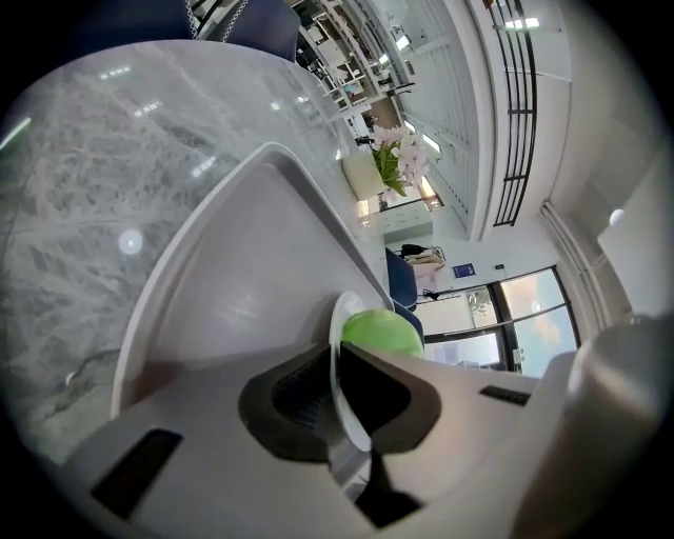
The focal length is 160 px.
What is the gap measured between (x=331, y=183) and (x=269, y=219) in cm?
19.5

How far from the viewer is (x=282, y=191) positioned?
0.394ft

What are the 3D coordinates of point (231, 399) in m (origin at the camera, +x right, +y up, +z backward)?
(-0.059, -0.076, -0.065)

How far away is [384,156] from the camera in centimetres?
29.4

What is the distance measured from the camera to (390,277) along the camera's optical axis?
83.7 cm

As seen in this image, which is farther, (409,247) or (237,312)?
(409,247)

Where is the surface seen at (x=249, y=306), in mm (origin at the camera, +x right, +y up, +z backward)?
(-48, -23, -81)

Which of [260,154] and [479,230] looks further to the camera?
[479,230]

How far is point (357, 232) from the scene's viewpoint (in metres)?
0.333

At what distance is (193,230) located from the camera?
60mm

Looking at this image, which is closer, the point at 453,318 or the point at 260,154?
the point at 260,154

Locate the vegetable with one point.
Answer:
[381, 330]

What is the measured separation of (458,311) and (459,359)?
943 millimetres

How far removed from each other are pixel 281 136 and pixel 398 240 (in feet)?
14.071

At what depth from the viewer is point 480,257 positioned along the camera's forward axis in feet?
9.051

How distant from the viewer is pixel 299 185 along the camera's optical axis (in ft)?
0.436

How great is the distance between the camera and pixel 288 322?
4.07 inches

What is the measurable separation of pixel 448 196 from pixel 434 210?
685 mm
